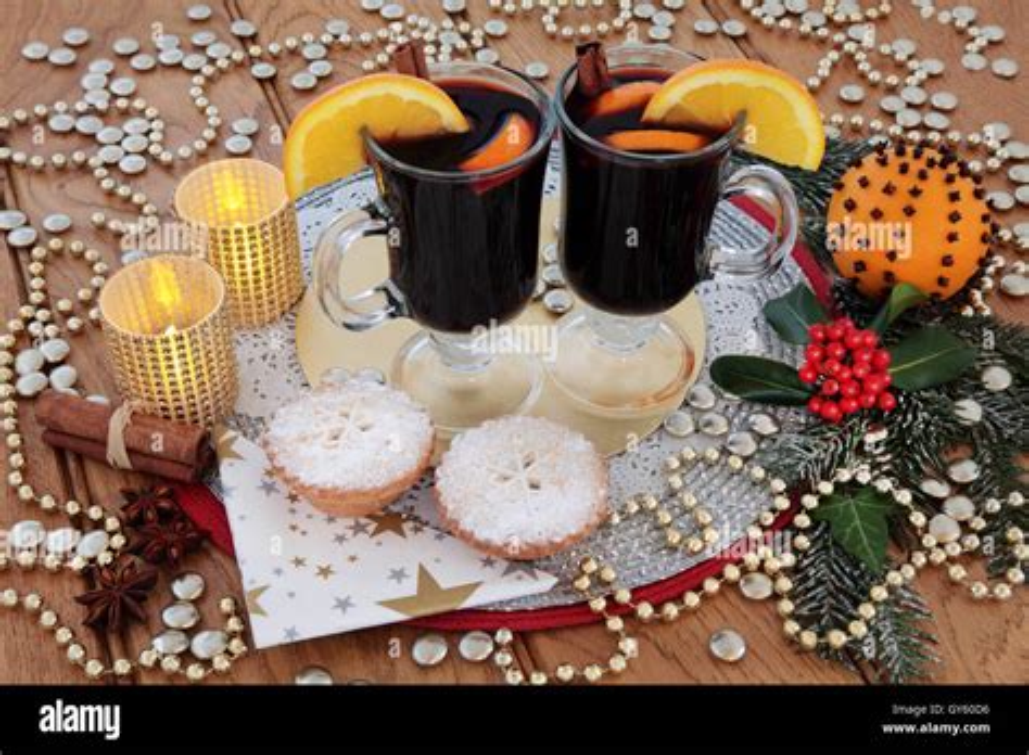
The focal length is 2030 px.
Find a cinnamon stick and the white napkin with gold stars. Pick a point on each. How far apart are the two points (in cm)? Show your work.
Cinnamon stick: at (135, 432), depth: about 77.1 cm
White napkin with gold stars: at (346, 562), depth: about 75.0 cm
Difference across the image: about 9.5 cm
Depth difference = 77.1 - 75.0 = 2.1 cm
Straight-line distance = sqrt(difference across the image^2 + depth difference^2) = sqrt(9.5^2 + 2.1^2) = 9.7 cm
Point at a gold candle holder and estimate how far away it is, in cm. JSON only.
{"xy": [172, 339], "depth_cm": 76.7}
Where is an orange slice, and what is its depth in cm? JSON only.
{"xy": [357, 111], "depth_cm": 74.3}
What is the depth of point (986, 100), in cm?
96.5
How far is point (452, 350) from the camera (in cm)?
82.0
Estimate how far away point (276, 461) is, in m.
0.757
